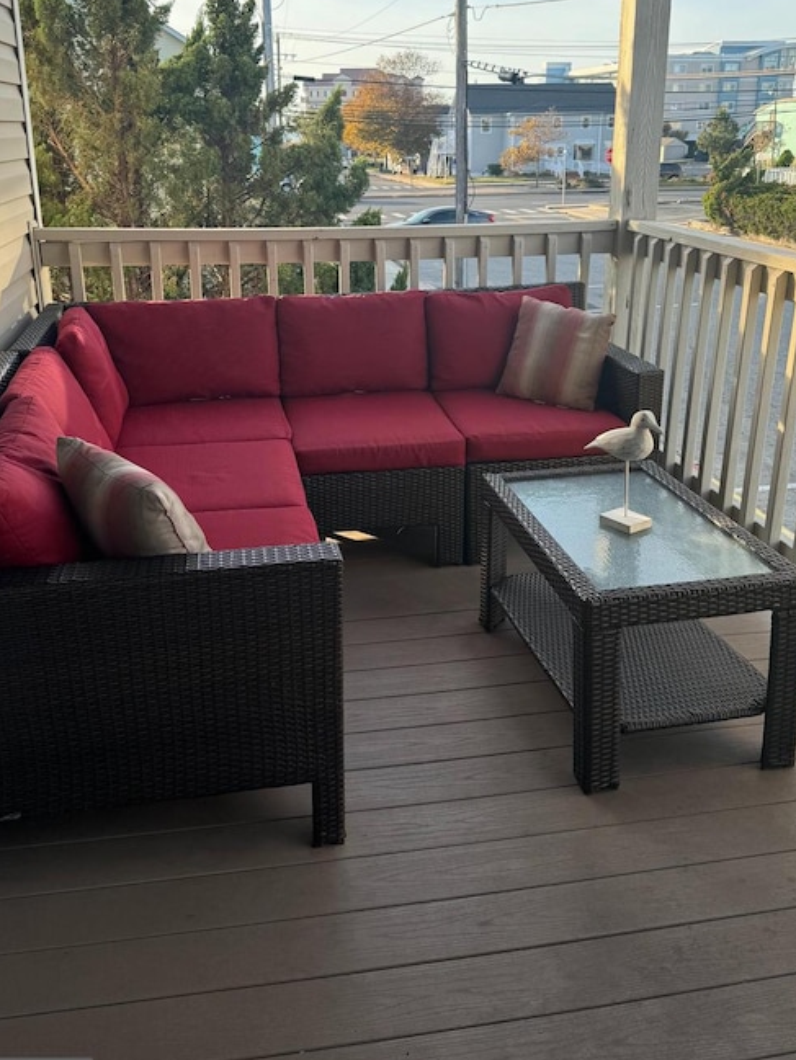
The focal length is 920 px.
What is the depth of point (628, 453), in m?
2.393
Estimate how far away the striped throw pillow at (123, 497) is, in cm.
180.6
